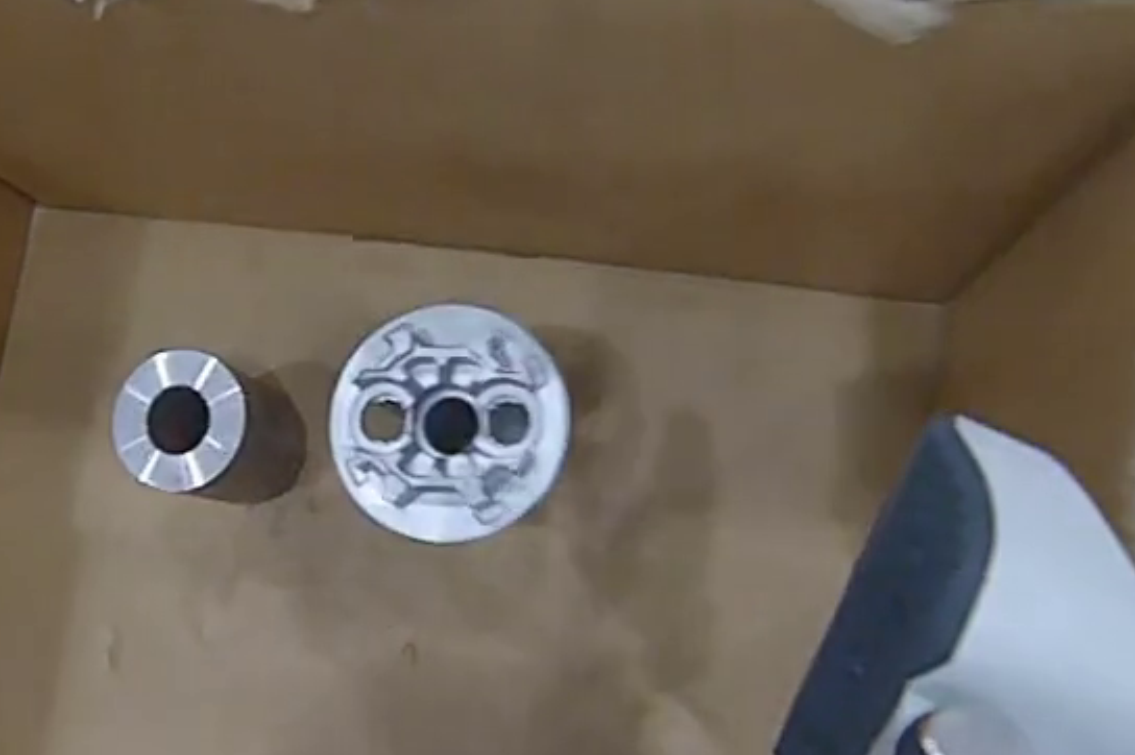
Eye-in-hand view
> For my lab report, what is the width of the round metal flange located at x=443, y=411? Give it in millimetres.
Somewhere near 60 mm.
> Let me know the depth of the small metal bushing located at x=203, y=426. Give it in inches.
About 11.0 in.
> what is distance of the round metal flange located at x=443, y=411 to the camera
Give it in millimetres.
Approximately 247 mm.
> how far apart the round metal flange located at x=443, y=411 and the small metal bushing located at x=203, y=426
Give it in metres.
Roughly 0.073 m.
